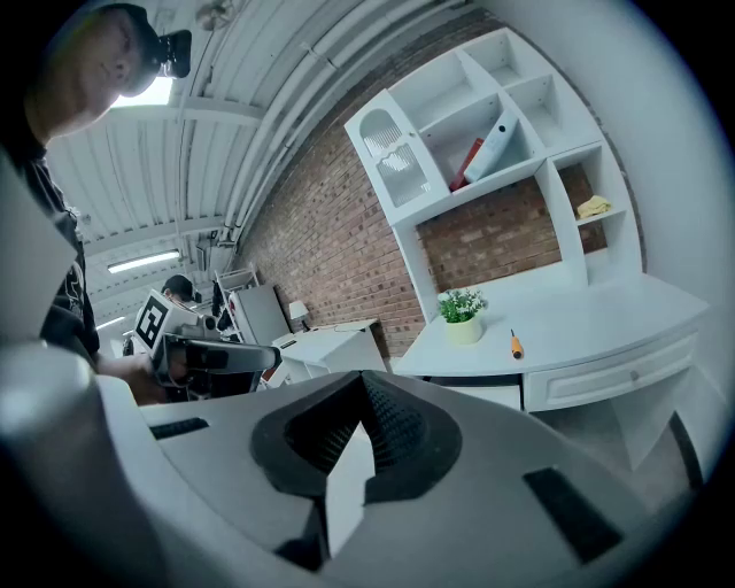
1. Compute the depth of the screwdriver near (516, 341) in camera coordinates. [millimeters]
376 millimeters
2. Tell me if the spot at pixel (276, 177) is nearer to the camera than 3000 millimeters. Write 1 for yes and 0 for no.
1
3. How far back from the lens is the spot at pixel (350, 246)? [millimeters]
1383 millimeters
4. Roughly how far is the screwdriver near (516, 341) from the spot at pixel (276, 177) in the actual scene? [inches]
97.2 inches
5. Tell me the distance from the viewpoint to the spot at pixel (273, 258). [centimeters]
224.3 centimeters
